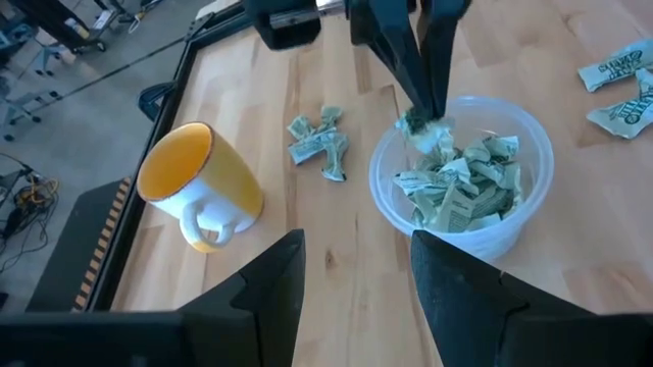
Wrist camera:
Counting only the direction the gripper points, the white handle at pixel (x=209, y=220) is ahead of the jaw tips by 0.18 m.
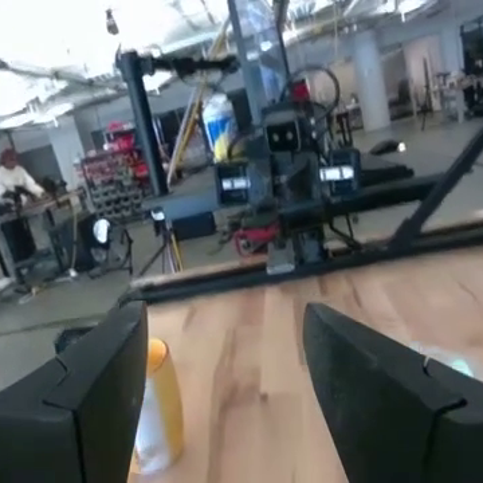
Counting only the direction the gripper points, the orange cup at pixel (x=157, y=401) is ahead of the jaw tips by 0.22 m.
